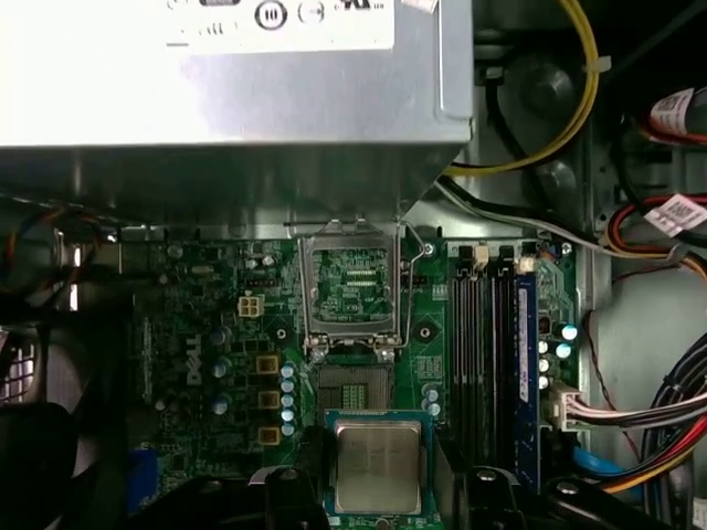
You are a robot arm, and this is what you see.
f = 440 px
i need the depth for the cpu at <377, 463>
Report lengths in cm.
14.7 centimeters

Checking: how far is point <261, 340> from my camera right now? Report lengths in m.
0.229 meters

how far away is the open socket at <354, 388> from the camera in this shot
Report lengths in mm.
227 millimeters

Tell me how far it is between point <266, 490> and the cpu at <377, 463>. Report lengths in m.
0.055 meters

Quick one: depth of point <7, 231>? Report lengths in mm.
148 millimeters

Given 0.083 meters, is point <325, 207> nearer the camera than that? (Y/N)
N

